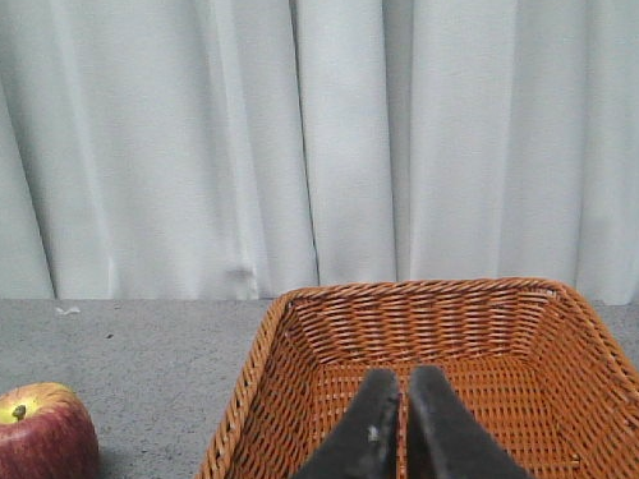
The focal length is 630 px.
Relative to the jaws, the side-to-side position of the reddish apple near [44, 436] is 190 millimeters to the left.
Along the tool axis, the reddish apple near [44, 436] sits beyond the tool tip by 195 millimeters.
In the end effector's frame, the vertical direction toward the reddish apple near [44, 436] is down.
